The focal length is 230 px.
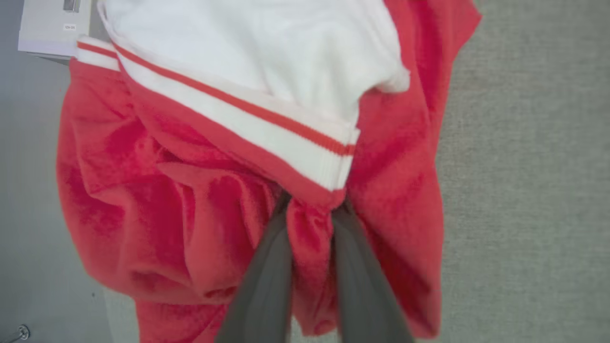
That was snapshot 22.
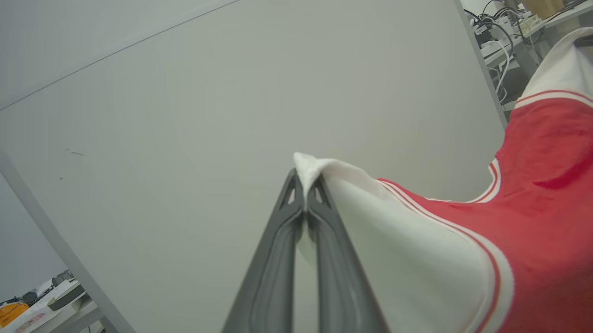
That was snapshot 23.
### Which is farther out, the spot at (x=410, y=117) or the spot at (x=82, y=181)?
The spot at (x=410, y=117).

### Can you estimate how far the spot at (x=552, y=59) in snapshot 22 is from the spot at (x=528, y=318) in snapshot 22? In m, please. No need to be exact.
0.13 metres.

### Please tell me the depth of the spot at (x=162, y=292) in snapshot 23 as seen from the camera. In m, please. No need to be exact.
0.49 metres.

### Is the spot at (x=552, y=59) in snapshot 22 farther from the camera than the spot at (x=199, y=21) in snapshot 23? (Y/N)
N.

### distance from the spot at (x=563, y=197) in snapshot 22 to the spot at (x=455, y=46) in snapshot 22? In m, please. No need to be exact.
0.09 metres.

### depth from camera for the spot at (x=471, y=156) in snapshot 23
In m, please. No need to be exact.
0.66 metres.

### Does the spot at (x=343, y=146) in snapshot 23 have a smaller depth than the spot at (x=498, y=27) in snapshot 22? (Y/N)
N.

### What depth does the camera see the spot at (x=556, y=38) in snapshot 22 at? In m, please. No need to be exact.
0.10 metres.

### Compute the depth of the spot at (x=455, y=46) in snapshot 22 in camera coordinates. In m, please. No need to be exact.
0.11 metres.

